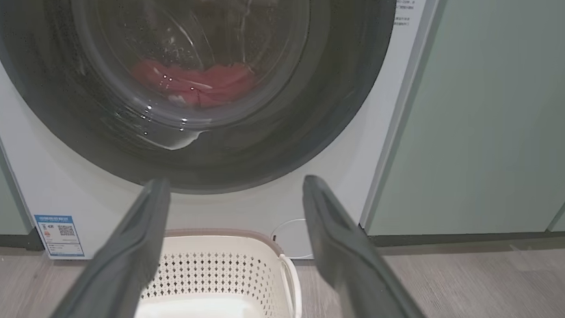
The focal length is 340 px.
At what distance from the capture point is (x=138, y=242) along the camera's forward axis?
80 mm

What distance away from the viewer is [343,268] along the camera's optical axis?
0.251 ft

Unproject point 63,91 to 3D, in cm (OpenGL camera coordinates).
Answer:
(-29.7, 9.2, -42.8)

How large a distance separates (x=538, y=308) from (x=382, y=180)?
0.46m

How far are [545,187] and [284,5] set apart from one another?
654 mm

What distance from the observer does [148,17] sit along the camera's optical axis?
1.602 feet

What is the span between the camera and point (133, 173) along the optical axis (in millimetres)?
507

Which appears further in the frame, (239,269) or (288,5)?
(239,269)

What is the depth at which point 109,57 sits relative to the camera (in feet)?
1.58

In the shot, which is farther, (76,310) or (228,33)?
(228,33)

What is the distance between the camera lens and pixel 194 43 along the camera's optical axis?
1.777 feet

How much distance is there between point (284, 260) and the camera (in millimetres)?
543

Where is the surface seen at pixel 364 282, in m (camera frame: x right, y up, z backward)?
(0.016, -0.025, -0.069)

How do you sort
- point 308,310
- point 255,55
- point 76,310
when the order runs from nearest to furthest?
point 76,310 → point 255,55 → point 308,310

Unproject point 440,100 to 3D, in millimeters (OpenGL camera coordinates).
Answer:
(254, 94, -573)

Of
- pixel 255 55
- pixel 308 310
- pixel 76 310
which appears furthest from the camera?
pixel 308 310

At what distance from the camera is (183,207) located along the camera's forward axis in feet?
1.98

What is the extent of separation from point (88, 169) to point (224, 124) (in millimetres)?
243

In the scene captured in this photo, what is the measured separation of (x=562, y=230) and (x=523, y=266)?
11.9cm

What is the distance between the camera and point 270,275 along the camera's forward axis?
1.948ft

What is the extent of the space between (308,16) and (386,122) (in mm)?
219

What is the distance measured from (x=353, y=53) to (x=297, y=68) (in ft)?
0.26
